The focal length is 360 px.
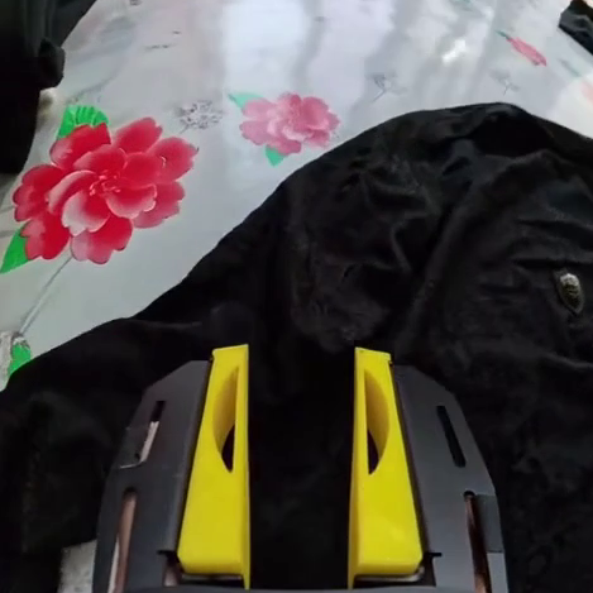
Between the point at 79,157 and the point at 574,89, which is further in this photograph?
the point at 574,89

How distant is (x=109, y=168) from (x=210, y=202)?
0.10 m

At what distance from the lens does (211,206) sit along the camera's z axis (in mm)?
280

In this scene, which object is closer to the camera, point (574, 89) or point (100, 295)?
point (100, 295)

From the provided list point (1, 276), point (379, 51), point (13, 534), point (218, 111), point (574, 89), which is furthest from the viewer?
point (574, 89)

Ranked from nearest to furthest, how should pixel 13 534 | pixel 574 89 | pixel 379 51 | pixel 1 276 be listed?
1. pixel 13 534
2. pixel 1 276
3. pixel 379 51
4. pixel 574 89

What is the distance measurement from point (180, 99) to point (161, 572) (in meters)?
0.38

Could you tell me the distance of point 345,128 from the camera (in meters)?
0.33

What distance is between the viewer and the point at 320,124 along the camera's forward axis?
329 mm

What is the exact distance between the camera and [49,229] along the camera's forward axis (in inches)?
10.19

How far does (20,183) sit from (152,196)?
14.3 centimetres

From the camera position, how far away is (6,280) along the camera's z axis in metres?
0.24

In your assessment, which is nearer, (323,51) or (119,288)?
(119,288)

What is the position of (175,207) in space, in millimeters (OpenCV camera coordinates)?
(-98, -73, 277)

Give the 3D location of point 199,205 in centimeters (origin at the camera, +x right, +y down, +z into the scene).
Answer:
(-7.8, -7.5, 27.9)

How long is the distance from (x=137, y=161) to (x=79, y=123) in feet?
0.32

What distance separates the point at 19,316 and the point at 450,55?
599 mm

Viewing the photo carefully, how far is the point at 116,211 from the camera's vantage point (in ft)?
0.89

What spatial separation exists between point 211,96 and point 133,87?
0.09 meters

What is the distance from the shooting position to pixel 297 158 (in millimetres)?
308

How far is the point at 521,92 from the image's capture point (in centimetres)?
42.4

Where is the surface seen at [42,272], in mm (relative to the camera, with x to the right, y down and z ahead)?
(-203, -26, 245)

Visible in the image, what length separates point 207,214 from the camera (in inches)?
10.90
